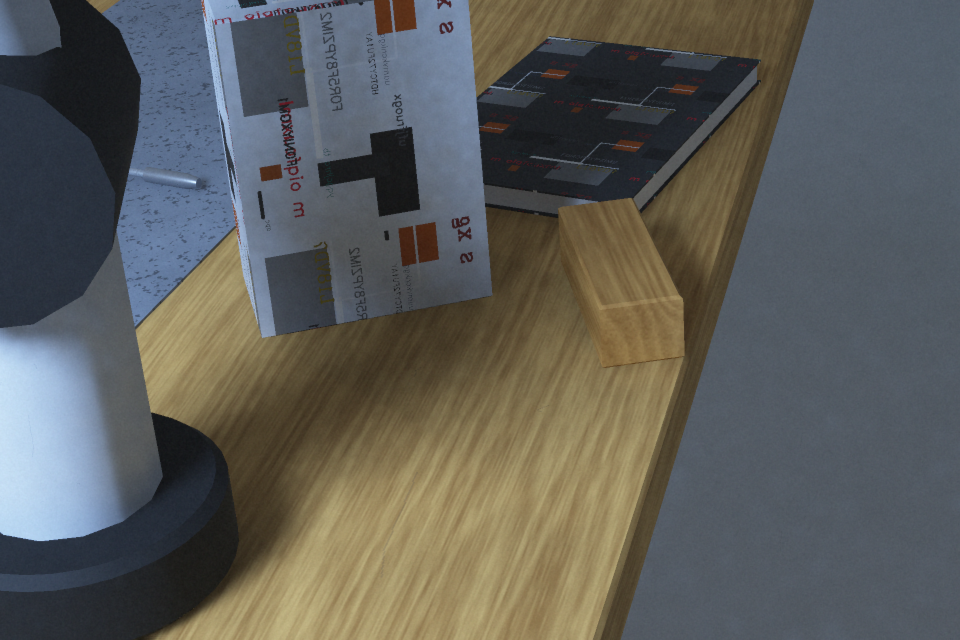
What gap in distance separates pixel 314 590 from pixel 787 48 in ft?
1.759

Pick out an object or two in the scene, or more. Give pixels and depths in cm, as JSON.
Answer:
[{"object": "block", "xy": [621, 283], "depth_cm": 79.4}, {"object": "plug", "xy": [167, 177], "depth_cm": 97.5}]

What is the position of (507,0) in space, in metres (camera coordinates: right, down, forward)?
(0.017, -0.198, 1.187)

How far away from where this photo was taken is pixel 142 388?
66.1cm

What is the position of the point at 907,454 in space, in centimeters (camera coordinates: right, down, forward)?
(47.3, 14.9, 211.5)

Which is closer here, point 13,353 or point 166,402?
point 13,353

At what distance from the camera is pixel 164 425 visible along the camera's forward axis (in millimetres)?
714

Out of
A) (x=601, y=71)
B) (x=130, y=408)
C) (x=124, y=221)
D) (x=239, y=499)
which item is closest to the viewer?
(x=130, y=408)

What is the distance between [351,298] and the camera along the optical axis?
0.838 meters

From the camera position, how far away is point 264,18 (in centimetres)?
76.9

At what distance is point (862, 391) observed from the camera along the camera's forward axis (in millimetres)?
2235

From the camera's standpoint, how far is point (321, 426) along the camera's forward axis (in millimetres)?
771

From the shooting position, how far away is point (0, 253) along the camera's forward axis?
1.919 feet

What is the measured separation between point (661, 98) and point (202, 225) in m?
0.250

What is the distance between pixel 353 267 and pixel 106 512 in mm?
209

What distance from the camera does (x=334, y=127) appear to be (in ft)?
2.618

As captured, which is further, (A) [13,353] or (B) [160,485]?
(B) [160,485]

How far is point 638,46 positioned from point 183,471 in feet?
1.565
